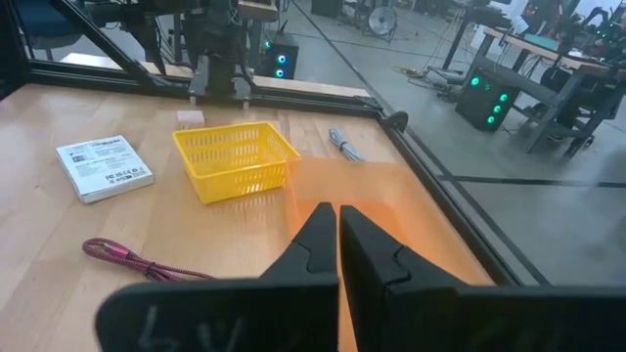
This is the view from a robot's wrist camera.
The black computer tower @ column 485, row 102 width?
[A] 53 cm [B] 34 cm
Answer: [A]
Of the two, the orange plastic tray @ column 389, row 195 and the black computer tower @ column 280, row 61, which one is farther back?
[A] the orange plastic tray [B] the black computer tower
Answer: [B]
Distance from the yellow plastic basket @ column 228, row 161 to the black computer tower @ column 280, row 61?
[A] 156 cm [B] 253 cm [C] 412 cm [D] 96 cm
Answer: [B]
